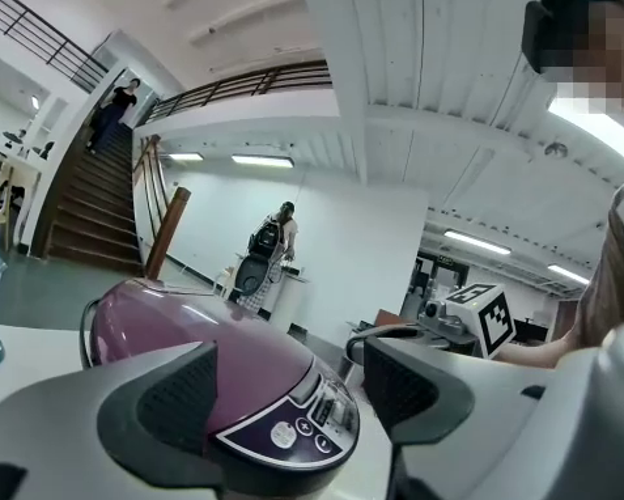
Q1. If you stretched a string from point 455,266 straight to point 450,257, how long would it be?
A. 0.78 meters
B. 1.22 meters
A1. A. 0.78 meters

Q2. How far away from the viewer does point 346,195 sit?
A. 1.54 meters
B. 2.99 meters
A2. B. 2.99 meters

Q3. Guess how far point 254,152 is from the lens.
A. 2.21 meters
B. 3.34 meters
A3. B. 3.34 meters

Q4. In this photo, does point 455,266 lie less than 2 meters from the point the shot was taken from?
A. Yes
B. No
A4. B. No

Q5. Say the depth of point 450,257.
A. 4.17 meters
B. 7.63 meters
A5. A. 4.17 meters

Q6. Estimate depth: point 329,339.
A. 2.62 meters
B. 1.30 meters
C. 0.64 meters
A6. A. 2.62 meters

Q7. If you measured from the camera, would point 127,139 or point 330,94 be closer?
A. point 330,94
B. point 127,139
A7. A. point 330,94

